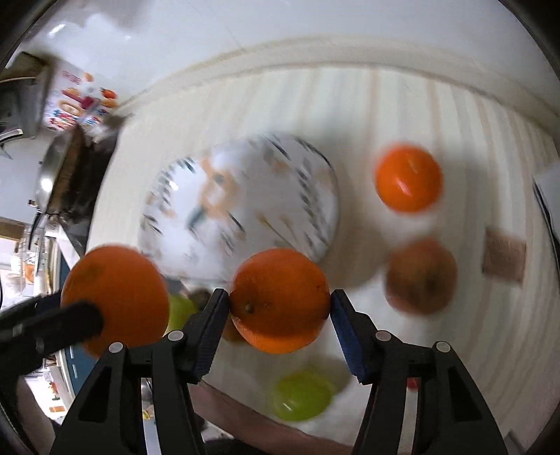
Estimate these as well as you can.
Checking the spot at pixel (235, 246) against the spot at pixel (263, 76), the farther from the camera turns out to be the spot at pixel (263, 76).
Checking the spot at pixel (172, 357) against the spot at pixel (337, 394), the farther from the camera turns out to be the spot at pixel (337, 394).
Checking the spot at pixel (226, 75) against the spot at pixel (230, 195), the farther from the camera turns out to be the spot at pixel (226, 75).
As the crow flies, the spot at pixel (337, 394) to the spot at pixel (407, 131) is twenty-nine centimetres.
The distance separating the spot at pixel (172, 357) and the spot at pixel (263, 76) is roughly thirty-seven centimetres.
The spot at pixel (407, 131) lies at roughly nineteen centimetres from the camera.
